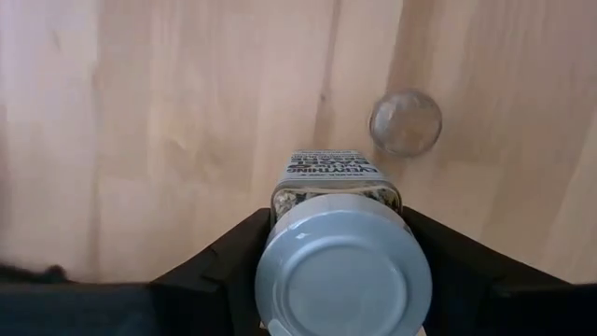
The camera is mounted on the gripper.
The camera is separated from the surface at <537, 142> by 0.211 m.
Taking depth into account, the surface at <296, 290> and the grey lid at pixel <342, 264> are 0.013 m apart.
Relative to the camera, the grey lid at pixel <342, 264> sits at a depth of 0.072 m.
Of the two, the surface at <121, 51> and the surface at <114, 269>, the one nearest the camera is the surface at <121, 51>.
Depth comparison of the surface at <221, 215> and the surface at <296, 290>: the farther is the surface at <221, 215>.
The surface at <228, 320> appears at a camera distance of 0.062 m.
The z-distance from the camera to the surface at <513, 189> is 0.220 m.
